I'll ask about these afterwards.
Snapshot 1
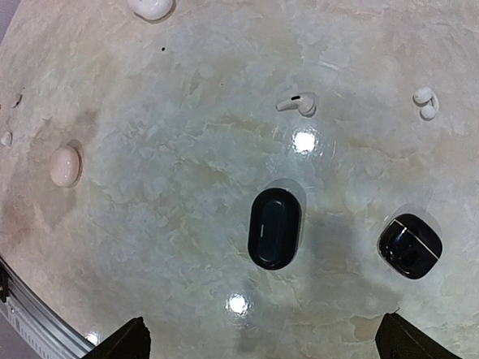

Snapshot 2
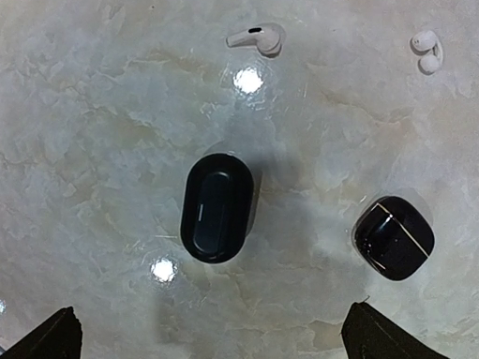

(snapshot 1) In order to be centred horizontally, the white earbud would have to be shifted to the left.
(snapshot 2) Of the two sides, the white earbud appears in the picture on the right.
